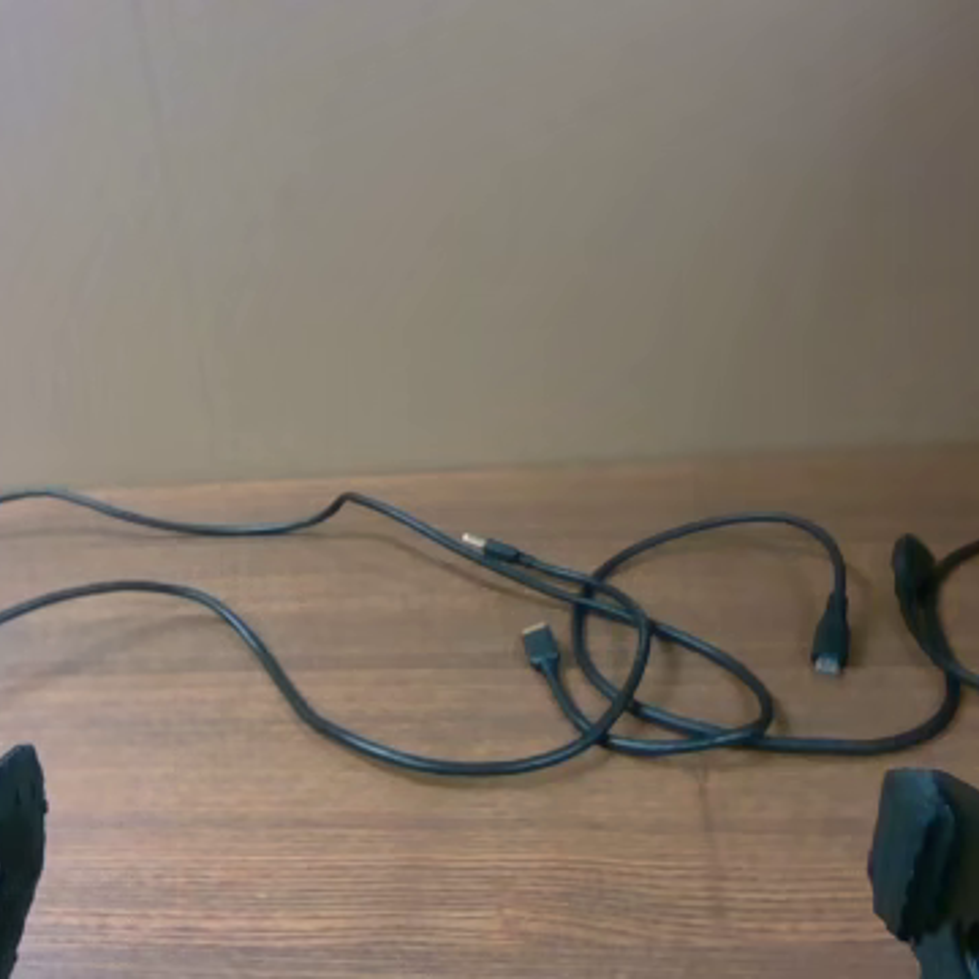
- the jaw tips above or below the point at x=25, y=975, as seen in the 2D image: Above.
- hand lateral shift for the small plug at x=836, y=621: Right: 169 mm.
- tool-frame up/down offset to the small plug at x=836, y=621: Down: 158 mm.
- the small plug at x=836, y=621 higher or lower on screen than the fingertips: Higher.
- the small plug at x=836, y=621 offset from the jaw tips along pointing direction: 280 mm.
